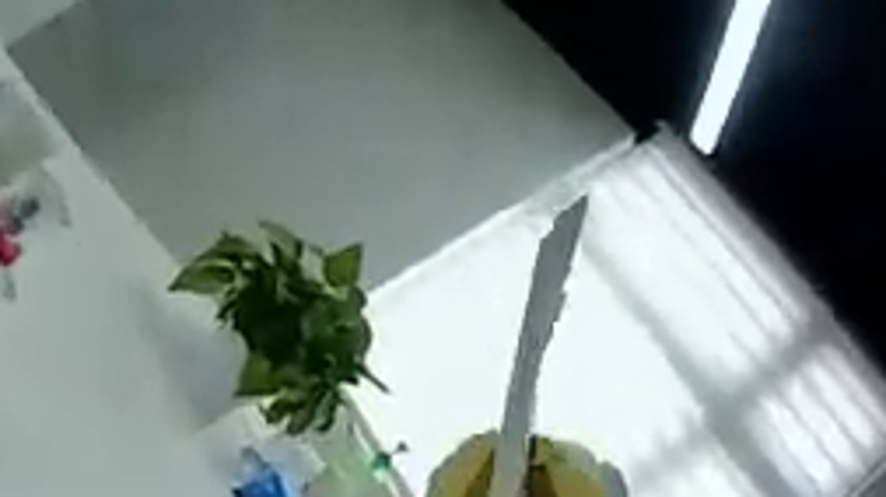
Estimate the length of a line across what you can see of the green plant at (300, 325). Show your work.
Actual size ≈ 31.6 cm
Opposite edges: (249, 240), (341, 393)
Size in the image = √((341 - 249)² + (393 - 240)²) = 179 px
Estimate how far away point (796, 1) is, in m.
2.422
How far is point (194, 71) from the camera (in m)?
3.166
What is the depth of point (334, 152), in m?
3.026
